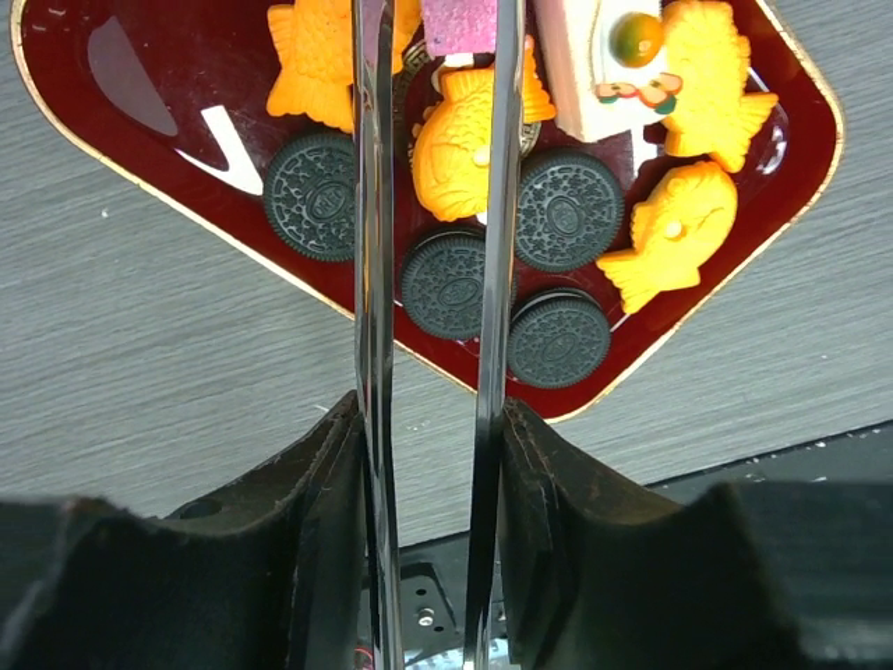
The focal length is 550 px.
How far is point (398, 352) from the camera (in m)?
0.243
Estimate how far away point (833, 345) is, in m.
0.267
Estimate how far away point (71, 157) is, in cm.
18.8
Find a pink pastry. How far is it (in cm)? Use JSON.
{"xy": [461, 27], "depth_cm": 15.1}
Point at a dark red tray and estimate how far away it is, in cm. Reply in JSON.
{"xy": [134, 80], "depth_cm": 17.6}
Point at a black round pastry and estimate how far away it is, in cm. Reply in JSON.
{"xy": [309, 184], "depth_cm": 18.7}
